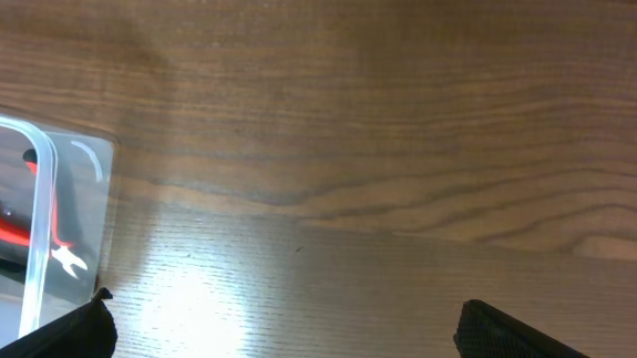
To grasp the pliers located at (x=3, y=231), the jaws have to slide left.
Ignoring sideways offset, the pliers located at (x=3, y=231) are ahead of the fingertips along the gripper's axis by one hundred eighty-seven millimetres.
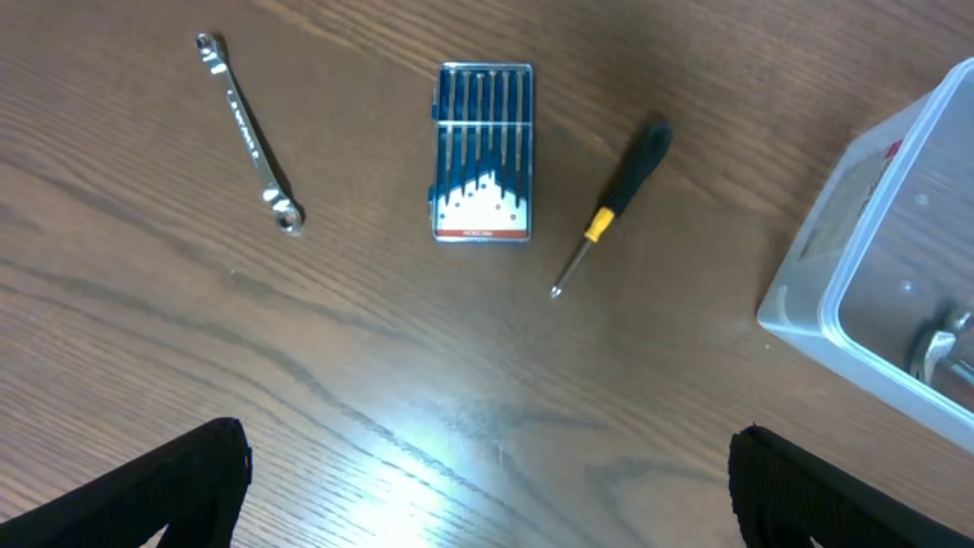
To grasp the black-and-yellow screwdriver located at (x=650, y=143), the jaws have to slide right.
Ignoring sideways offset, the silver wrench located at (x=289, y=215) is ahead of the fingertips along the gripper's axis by two hundred seventy-three millimetres.
